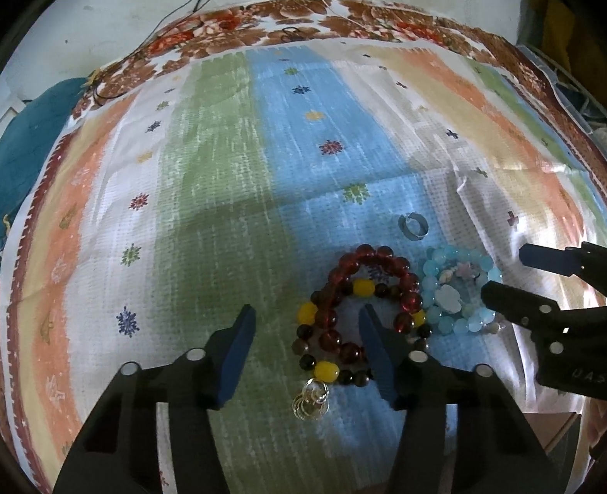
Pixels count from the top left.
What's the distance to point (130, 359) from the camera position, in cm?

~12.0 centimeters

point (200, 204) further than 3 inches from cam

yep

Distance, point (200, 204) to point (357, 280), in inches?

~5.2 inches

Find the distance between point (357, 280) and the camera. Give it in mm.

~147 millimeters

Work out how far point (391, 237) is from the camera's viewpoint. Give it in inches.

~6.2 inches

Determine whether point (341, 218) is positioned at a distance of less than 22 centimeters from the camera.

yep

